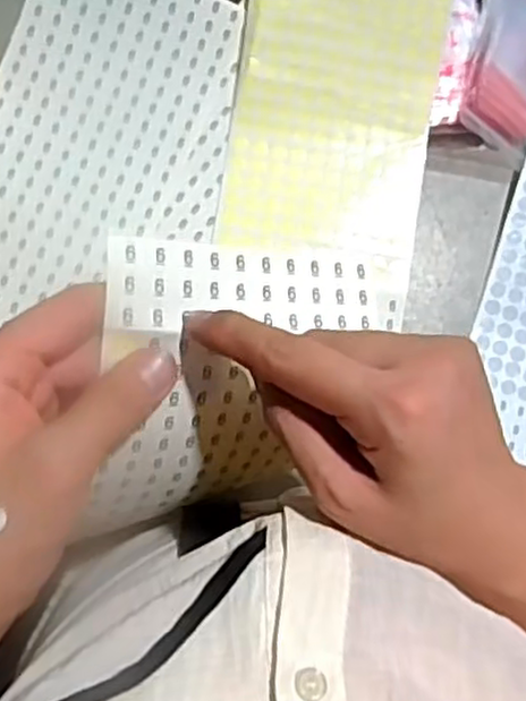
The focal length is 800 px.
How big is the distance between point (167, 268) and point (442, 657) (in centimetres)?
17.7

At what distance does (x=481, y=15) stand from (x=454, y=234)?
0.139m

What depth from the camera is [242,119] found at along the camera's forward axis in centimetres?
49.8

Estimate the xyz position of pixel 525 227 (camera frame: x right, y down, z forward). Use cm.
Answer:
(16.9, -8.0, 50.6)

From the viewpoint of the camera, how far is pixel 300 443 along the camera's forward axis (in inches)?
11.54

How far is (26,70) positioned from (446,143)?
263mm

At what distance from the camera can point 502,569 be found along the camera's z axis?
0.305 m

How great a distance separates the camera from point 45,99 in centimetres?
49.3

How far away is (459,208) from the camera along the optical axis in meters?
0.515

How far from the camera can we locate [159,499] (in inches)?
14.70

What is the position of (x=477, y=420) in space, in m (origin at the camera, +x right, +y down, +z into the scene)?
(0.080, 0.026, 0.293)

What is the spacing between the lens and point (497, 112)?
0.493 meters

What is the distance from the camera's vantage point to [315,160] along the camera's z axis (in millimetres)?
500

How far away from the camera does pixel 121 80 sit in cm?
49.4

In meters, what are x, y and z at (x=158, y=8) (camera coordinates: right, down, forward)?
(-0.063, -0.208, 0.488)
